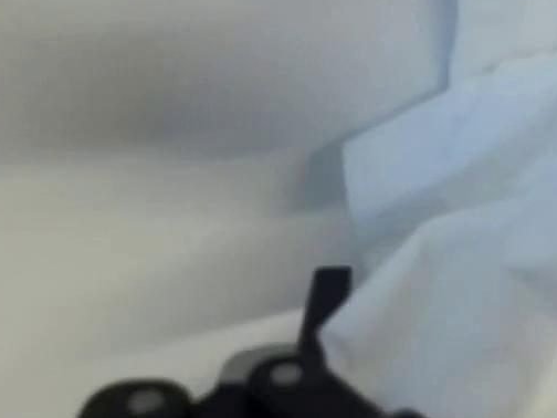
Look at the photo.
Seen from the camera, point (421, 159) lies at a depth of 165 millimetres.
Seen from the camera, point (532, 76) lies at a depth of 162 millimetres.
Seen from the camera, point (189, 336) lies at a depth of 196 millimetres.
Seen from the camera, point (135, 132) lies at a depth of 155 millimetres.
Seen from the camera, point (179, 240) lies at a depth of 176 millimetres.
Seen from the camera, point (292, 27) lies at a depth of 151 millimetres.
